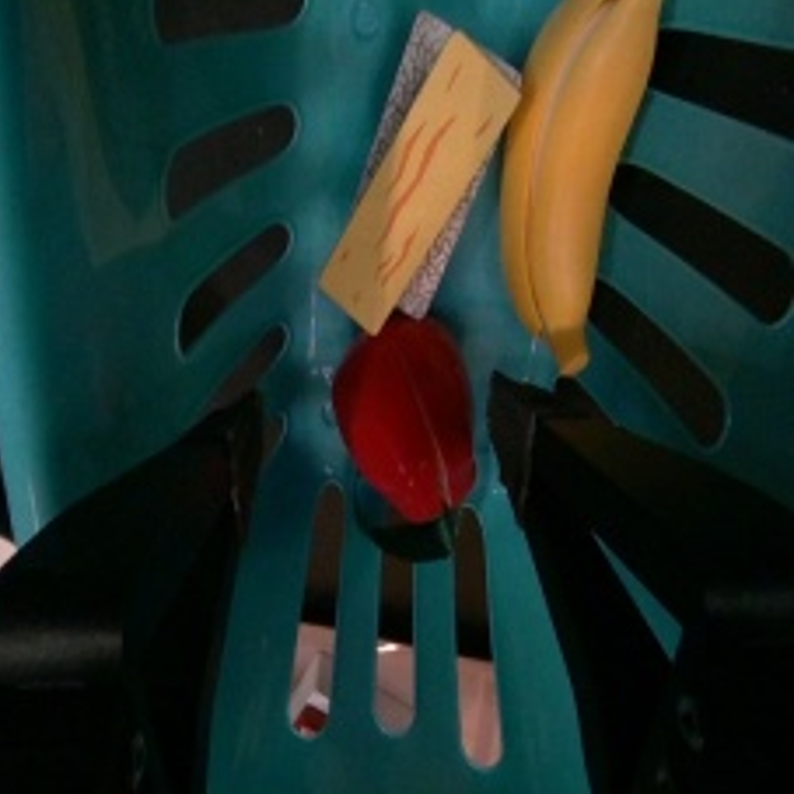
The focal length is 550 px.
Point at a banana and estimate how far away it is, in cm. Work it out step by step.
Position in the image: (585, 71)
Edge pixels: (508, 148), (611, 171)
Size in the image = √((611 - 508)² + (171 - 148)²) = 106 px
Physical size ≈ 3.1 cm
Depth = focal length · physical size / size in the image = 550 · 3.1 / 106 = 16.1 cm
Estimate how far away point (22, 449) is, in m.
0.100
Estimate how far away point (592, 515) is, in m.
0.096
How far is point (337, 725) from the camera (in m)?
0.192
